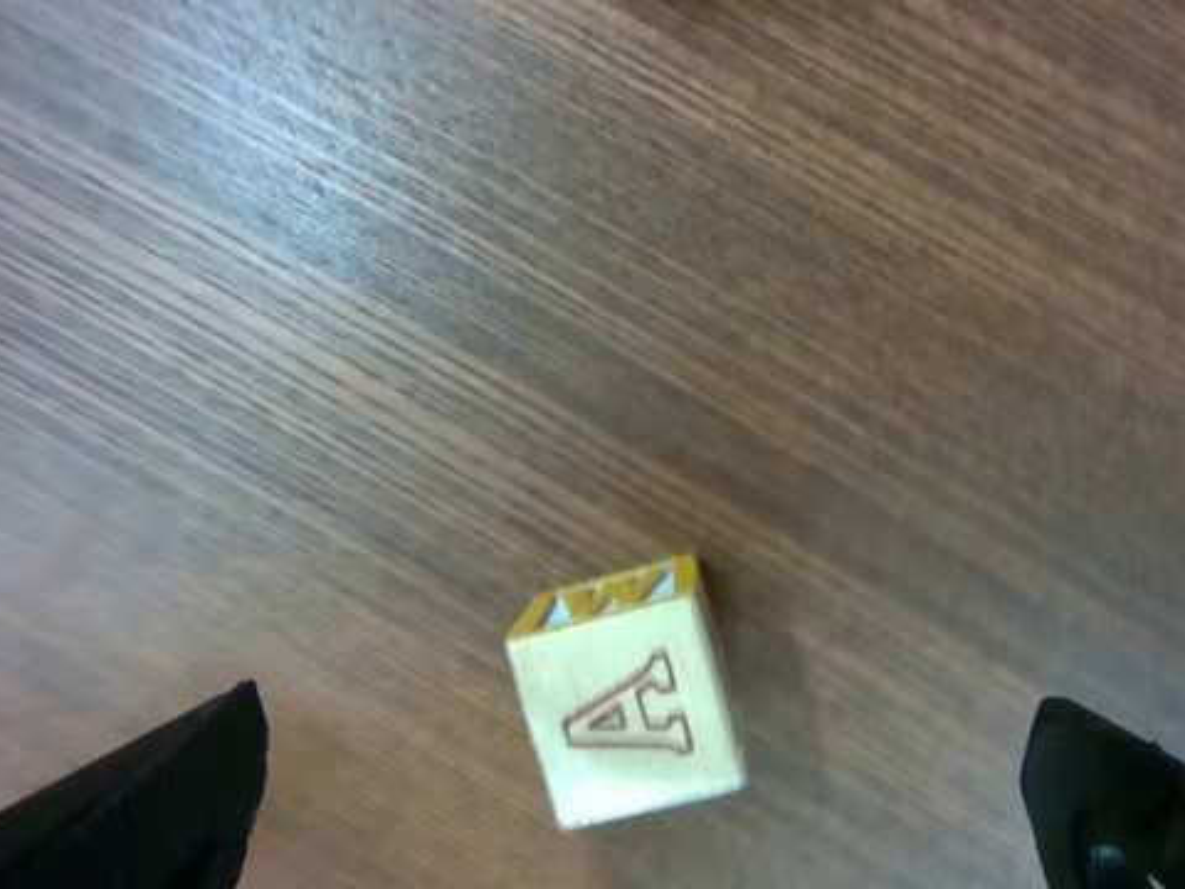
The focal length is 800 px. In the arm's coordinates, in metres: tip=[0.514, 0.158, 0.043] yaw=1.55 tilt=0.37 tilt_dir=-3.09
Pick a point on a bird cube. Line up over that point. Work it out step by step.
Bird cube: at (615, 665)
Going straight down, the gripper lands at: (648, 660)
Gap right in the picture ≈ -0.005 m
Gap up in the picture ≈ -0.001 m
Picture right, in the arm's axes = (cos(yaw), sin(yaw)) = (cos(1.55), sin(1.55)) = (0.021, 1.000)
Picture up, in the arm's axes = (-sin(yaw), cos(yaw)) = (-1.000, 0.021)
Move = gap right × picture right + gap up × picture up = -0.005 × (0.021, 1.000) + (-0.001) × (-1.000, 0.021) = (0.001, -0.005) m
Target = tip + move = (0.514, 0.158) + (0.001, -0.005) = (0.515, 0.153) m
Length of the move = √(0.001² + (-0.005)²) = 0.005 m
Lined up before the move (within 0.02 m)? 0.005 < 0.02, so yes
